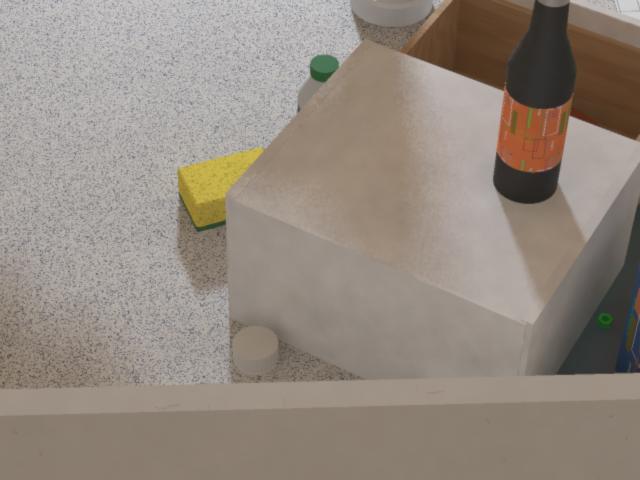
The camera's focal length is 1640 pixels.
**Question:** Report the depth value at the cap located at (255, 350). Answer in meters.
**Answer:** approximately 1.57 m

**Question:** Which is nearest the camera out of point (301, 471) and point (201, 105)?
**Answer:** point (301, 471)

**Question:** Range to point (503, 310) (meters)?
**Answer:** approximately 1.41 m

